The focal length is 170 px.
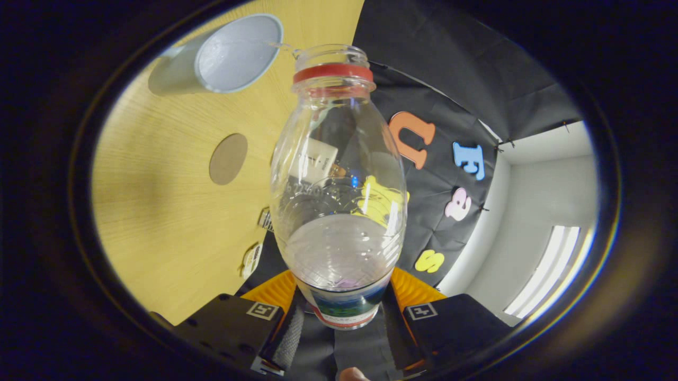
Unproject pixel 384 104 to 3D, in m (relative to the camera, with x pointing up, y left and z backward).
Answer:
(0.590, -0.227, -0.819)

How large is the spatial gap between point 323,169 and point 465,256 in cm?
211.3

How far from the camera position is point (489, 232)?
152.0cm

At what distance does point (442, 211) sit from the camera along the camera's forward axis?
103.6 cm

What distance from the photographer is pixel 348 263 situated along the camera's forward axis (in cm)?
7.2

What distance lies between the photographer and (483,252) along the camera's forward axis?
1581 mm

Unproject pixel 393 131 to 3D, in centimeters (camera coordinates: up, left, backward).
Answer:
(40.9, -26.8, -85.8)

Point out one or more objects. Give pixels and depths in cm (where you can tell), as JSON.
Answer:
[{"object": "clear bottle", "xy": [339, 212]}, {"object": "round coaster", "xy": [229, 159], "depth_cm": 26.4}, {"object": "grey cup", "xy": [233, 56]}]

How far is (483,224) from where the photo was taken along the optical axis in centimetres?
145.6

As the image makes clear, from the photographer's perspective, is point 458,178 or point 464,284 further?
point 464,284

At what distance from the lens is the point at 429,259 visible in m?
1.088

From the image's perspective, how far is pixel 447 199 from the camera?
1033mm

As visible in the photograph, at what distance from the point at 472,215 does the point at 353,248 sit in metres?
1.494

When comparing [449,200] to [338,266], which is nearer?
[338,266]

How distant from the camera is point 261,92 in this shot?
24.2cm

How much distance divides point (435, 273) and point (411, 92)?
152.0 centimetres

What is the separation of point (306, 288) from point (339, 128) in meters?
0.093

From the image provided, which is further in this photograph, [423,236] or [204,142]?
[423,236]
